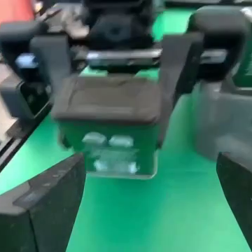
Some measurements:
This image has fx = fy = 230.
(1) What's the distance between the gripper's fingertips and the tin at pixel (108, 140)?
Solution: approx. 2.7 centimetres
